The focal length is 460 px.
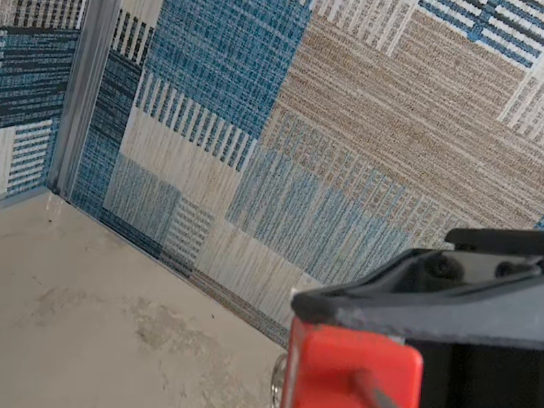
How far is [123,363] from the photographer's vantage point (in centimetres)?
58.6

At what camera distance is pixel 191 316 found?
705 millimetres

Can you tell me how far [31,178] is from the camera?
0.802 m

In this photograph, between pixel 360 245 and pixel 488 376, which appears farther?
pixel 360 245

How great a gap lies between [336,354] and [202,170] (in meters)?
0.705

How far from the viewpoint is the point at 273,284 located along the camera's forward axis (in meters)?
0.785

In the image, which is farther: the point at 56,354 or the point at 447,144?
the point at 447,144

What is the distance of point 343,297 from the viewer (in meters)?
0.104

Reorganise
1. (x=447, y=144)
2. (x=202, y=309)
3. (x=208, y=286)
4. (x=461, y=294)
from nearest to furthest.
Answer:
(x=461, y=294) < (x=447, y=144) < (x=202, y=309) < (x=208, y=286)

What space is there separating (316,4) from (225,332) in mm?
462

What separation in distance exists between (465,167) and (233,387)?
424 millimetres

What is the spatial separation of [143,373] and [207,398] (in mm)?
87

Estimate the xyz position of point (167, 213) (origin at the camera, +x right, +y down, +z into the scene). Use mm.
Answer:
(-180, 17, 815)

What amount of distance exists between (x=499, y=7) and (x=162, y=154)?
53.2 cm

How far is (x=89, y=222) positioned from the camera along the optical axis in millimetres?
781

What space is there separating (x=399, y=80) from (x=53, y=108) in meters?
0.541

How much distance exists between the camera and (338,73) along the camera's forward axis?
0.645 meters

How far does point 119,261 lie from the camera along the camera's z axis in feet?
2.408

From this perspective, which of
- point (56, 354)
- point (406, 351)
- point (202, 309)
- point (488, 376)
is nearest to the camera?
point (406, 351)

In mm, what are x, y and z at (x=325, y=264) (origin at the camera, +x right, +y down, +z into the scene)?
(85, 91, 737)

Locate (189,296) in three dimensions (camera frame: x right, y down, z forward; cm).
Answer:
(-13.0, 13.9, 74.2)

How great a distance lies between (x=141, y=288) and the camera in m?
0.711

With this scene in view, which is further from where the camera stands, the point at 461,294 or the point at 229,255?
the point at 229,255
